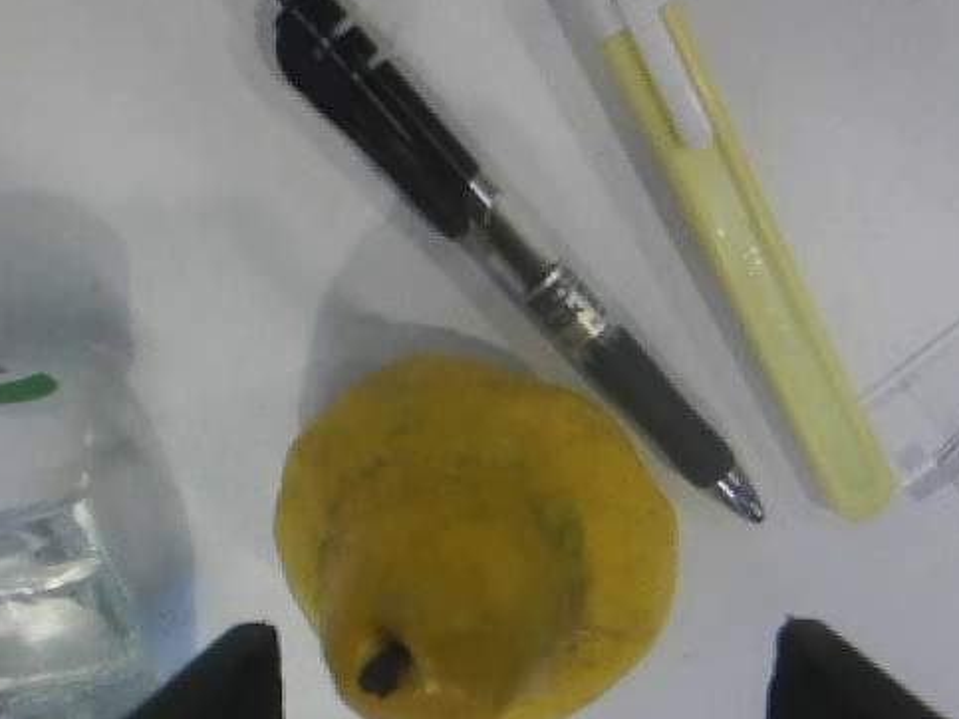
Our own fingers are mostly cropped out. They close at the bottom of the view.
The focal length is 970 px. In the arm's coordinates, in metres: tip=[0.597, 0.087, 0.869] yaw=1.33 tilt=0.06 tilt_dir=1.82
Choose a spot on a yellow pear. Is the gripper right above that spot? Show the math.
Yellow pear: pixel (471, 549)
Going straight down, the gripper lands at: (521, 630)
Error right in the image ≈ -0.007 m
Error up in the image ≈ 0.009 m
Image right, in the arm's axes = (cos(yaw), sin(yaw)) = (cos(1.33), sin(1.33)) = (0.238, 0.971)
Image up, in the arm's axes = (-sin(yaw), cos(yaw)) = (-0.971, 0.238)
Move = error right * image right + error up * image up = -0.007 * (0.238, 0.971) + 0.009 * (-0.971, 0.238) = (-0.010, -0.005) m
Target = tip + move = (0.597, 0.087) + (-0.010, -0.005) = (0.587, 0.082) m
Distance to move = sqrt((-0.010)^2 + (-0.005)^2) = 0.011 m
Lined up (within 0.02 m)? 0.011 < 0.02, so yes
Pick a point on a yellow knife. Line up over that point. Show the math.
Yellow knife: pixel (747, 269)
Going straight down, the gripper lands at: (521, 630)
Error right in the image ≈ 0.048 m
Error up in the image ≈ 0.036 m
Image right, in the arm's axes = (cos(yaw), sin(yaw)) = (cos(1.33), sin(1.33)) = (0.238, 0.971)
Image up, in the arm's axes = (-sin(yaw), cos(yaw)) = (-0.971, 0.238)
Move = error right * image right + error up * image up = 0.048 * (0.238, 0.971) + 0.036 * (-0.971, 0.238) = (-0.024, 0.055) m
Target = tip + move = (0.597, 0.087) + (-0.024, 0.055) = (0.573, 0.142) m
Distance to move = sqrt((-0.024)^2 + 0.055^2) = 0.060 m
Lined up before moving (within 0.02 m)? 0.060 >= 0.02, so no
